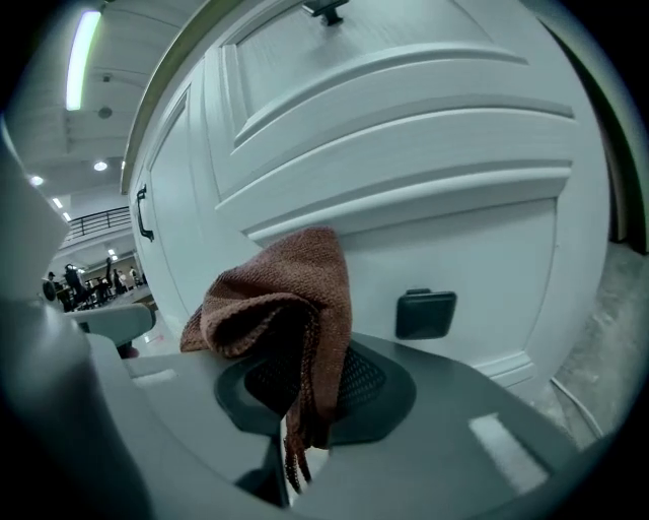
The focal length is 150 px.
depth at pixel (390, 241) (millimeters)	80
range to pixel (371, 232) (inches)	3
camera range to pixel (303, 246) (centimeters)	9
